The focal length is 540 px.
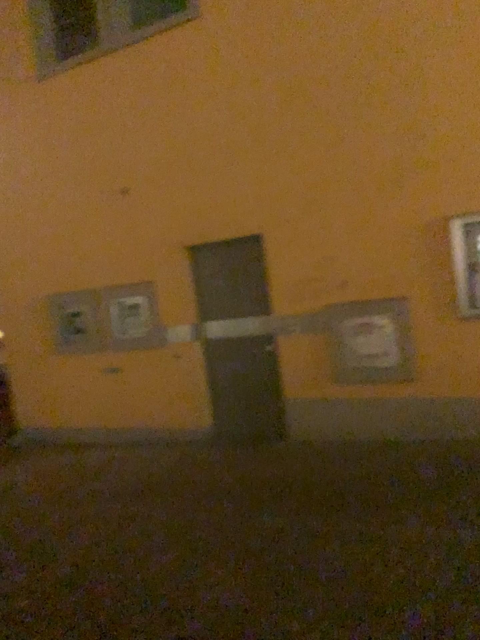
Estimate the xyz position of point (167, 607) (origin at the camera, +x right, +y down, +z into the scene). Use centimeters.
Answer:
(-36, 148, 272)

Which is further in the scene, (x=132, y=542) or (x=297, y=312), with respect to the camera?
(x=297, y=312)

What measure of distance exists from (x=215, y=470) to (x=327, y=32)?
152 inches

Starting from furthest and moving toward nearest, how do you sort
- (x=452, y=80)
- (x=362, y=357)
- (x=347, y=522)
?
(x=362, y=357)
(x=452, y=80)
(x=347, y=522)

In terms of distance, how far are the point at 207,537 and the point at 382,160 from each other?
3207 millimetres

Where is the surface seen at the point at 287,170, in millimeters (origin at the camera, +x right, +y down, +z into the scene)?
(438, -1289, 4875)

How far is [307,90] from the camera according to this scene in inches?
185

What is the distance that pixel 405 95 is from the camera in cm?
434

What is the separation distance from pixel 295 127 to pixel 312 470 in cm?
294

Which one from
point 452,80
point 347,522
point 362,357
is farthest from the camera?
point 362,357

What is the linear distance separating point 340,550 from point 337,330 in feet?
7.10

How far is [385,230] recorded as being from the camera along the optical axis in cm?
454

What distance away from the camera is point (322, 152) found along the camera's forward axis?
185 inches

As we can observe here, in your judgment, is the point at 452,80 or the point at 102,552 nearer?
the point at 102,552

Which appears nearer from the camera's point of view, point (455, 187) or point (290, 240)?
point (455, 187)

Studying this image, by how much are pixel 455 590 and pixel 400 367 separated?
7.37 ft

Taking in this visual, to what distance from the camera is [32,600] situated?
9.77 feet

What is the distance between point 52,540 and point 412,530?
95.0 inches

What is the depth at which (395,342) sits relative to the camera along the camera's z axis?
459 centimetres

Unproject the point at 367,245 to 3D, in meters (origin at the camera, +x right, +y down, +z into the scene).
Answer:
(1.10, -0.58, 4.62)

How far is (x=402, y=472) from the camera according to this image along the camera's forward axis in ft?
13.1

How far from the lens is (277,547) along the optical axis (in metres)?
3.18

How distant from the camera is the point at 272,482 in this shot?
4223mm
